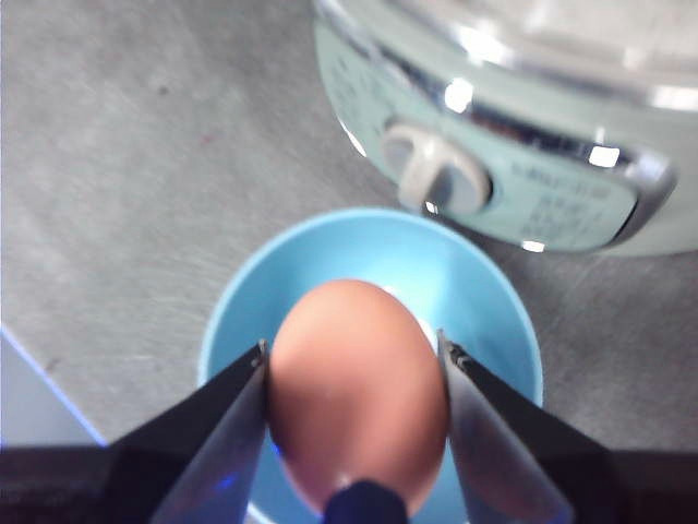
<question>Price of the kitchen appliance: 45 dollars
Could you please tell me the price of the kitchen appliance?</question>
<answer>The kitchen appliance costs 45 dollars.</answer>
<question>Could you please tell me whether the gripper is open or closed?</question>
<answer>Closed around an object.</answer>
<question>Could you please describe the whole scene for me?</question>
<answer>A brown egg is held between the dark fingers of a gripper, with a round light blue bowl beneath it. At the upper right is a pale green appliance with a shiny metallic trim and a knob on its front. Everything sits on a mottled grey surface.</answer>
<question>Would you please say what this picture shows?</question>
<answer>A gripper is holding a brown egg above a light blue bowl, next to a pale green appliance with a knob.</answer>
<question>How far back from the lens is the point at (518, 314), in meters? Roughly is fine. Reply in plain English.</question>
<answer>The distance between the camera and the point at (518, 314) comes out to 0.17m.</answer>
